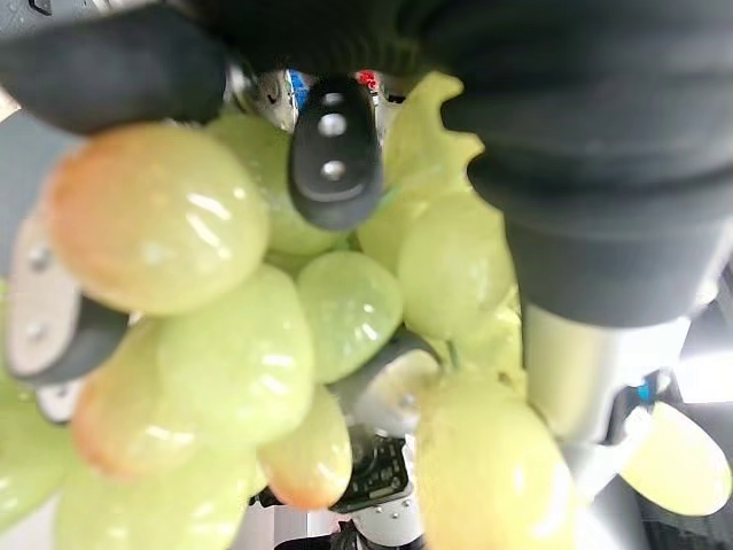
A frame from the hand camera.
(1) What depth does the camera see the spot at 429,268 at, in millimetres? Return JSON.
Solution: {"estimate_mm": 103}
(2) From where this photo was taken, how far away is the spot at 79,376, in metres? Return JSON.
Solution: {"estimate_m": 0.062}
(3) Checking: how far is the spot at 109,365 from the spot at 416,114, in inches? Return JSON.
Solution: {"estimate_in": 3.9}
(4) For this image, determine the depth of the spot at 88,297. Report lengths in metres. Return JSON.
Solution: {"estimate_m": 0.056}
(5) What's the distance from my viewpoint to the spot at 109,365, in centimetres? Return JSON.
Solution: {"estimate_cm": 6.4}
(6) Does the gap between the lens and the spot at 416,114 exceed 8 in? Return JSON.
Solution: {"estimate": false}
